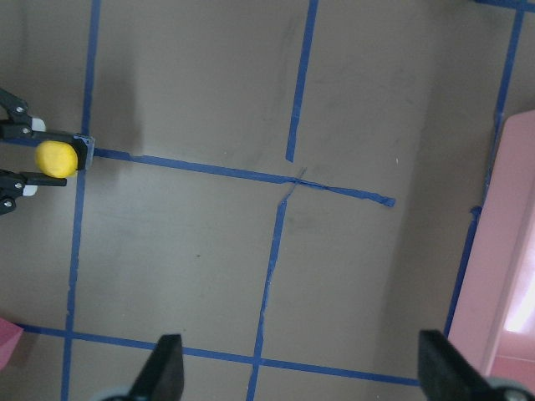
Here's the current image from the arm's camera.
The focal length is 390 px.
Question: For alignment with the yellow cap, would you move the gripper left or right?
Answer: Left.

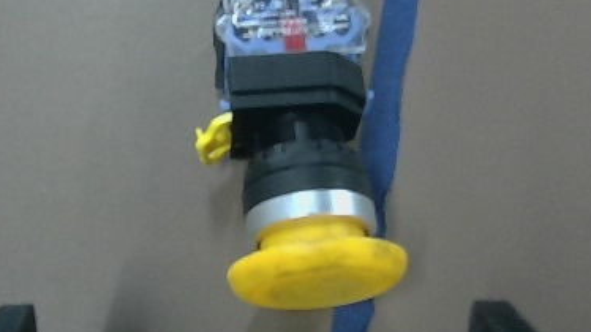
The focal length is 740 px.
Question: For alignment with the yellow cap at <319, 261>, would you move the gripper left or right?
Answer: Right.

